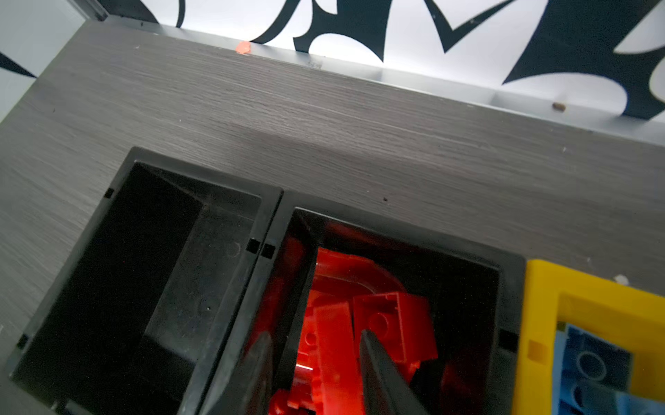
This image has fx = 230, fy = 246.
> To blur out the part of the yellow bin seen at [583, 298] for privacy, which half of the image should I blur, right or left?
right
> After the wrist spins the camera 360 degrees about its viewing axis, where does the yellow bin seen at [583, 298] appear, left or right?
right
